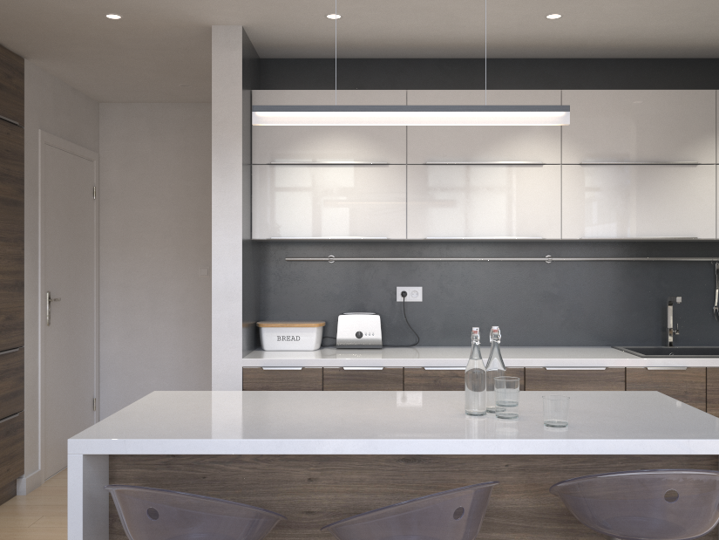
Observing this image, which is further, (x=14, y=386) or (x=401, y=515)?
(x=14, y=386)

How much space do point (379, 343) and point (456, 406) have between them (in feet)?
5.75

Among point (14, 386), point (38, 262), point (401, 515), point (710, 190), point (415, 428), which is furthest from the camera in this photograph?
point (38, 262)

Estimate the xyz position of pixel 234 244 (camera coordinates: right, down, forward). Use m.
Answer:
(-0.62, -0.13, 3.84)

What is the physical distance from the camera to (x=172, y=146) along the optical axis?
566cm

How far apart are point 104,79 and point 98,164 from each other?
0.86 m

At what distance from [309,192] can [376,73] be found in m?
0.86

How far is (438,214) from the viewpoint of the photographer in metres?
4.10

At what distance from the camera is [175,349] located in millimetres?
5659

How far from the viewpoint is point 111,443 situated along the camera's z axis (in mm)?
2044

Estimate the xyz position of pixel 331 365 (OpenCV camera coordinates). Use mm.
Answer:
(-138, 475, 3833)

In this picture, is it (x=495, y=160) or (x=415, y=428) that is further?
(x=495, y=160)

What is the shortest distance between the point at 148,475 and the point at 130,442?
243mm

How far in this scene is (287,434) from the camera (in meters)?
2.10

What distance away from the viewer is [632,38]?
403cm

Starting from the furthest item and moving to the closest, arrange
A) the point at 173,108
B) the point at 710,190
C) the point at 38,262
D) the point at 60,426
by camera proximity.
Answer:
the point at 173,108 → the point at 60,426 → the point at 38,262 → the point at 710,190

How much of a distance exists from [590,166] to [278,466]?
2608mm

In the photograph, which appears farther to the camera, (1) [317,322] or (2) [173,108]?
(2) [173,108]

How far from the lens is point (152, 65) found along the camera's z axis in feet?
15.2

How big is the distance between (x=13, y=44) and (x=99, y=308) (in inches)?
83.0

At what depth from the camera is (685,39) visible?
4.04 meters

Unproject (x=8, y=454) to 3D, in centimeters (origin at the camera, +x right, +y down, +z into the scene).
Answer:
(-192, 101, 427)

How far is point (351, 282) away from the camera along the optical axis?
14.5ft
